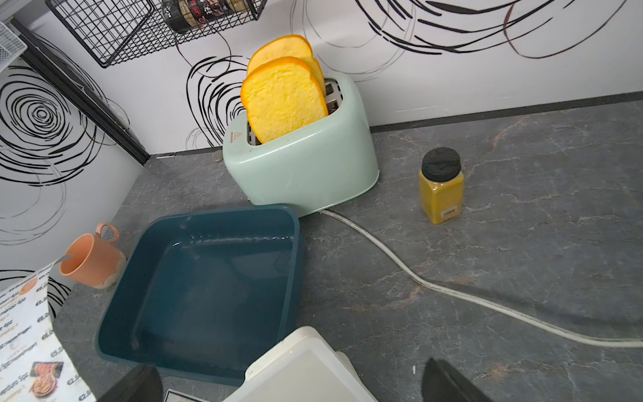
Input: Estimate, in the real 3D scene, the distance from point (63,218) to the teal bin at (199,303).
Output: Best guess: 50 cm.
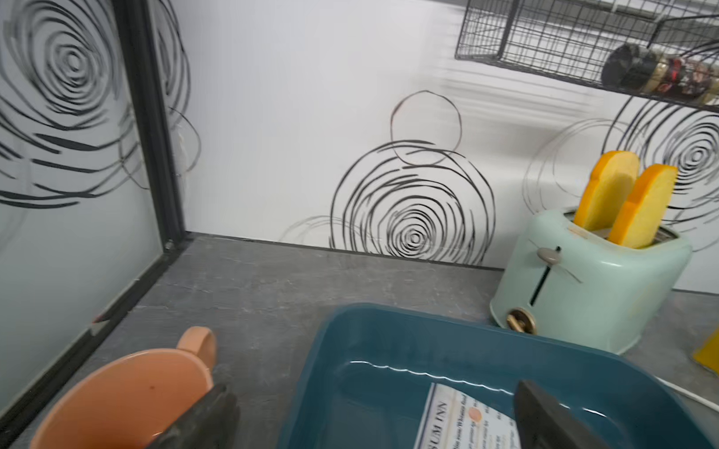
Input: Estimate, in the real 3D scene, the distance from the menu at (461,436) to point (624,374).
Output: Best guess: 19 cm.
